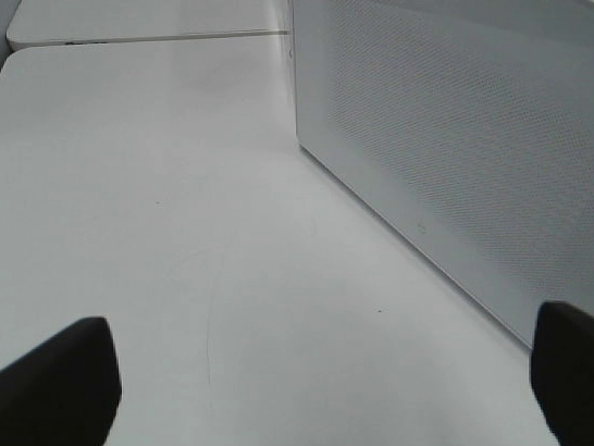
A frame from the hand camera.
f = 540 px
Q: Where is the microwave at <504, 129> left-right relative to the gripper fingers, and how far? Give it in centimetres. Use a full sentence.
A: To line the gripper up with the microwave at <504, 129>, it needs to move 11.0 cm to the right.
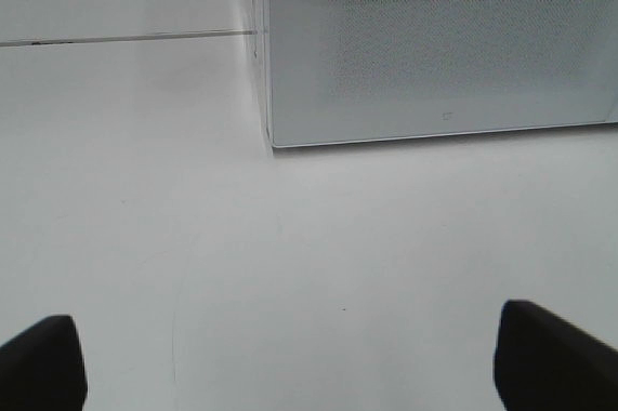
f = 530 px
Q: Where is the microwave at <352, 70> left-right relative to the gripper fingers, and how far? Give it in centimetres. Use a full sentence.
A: To line the gripper up with the microwave at <352, 70>, it needs to move 6.1 cm to the right.
